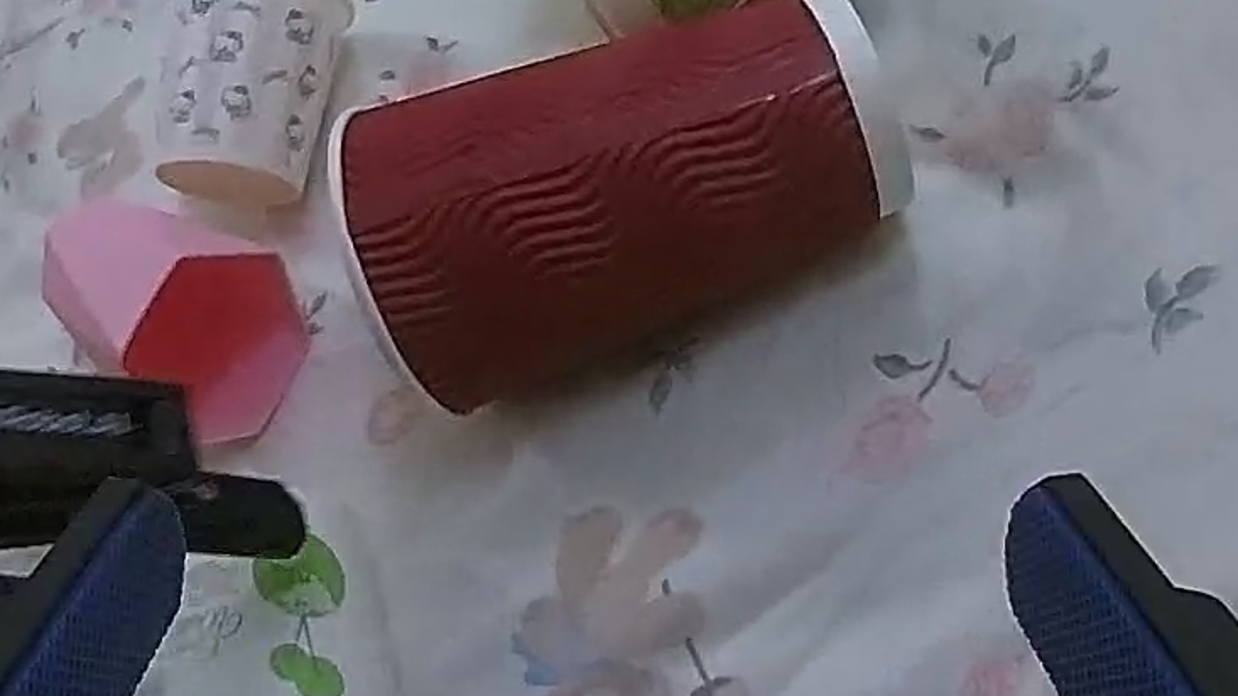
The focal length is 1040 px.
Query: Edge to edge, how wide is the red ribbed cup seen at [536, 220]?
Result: Something like 7.0 cm.
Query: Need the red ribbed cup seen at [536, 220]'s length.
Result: Probably 12.8 cm.
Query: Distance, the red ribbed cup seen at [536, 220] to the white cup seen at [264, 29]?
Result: I'd say 15.1 cm.
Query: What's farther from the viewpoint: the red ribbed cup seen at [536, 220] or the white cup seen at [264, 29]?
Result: The white cup, it's more distant.
